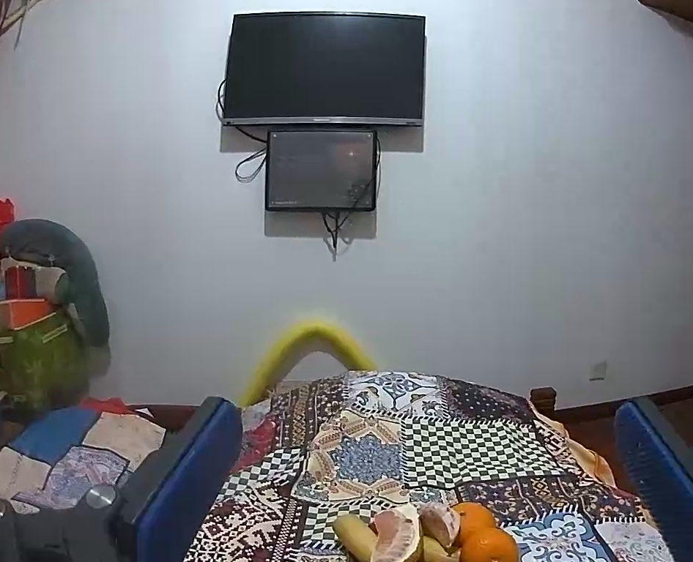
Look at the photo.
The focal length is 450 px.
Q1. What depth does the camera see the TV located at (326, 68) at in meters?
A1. About 1.50 m.

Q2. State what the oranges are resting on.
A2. the patchwork cloth

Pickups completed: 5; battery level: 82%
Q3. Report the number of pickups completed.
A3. 5 pickups

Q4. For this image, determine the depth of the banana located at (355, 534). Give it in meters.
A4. About 0.45 m.

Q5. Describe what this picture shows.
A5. Between two blue gripper pads, fruit rests on a patterned patchwork cloth, with two dark screens mounted on the pale wall beyond.

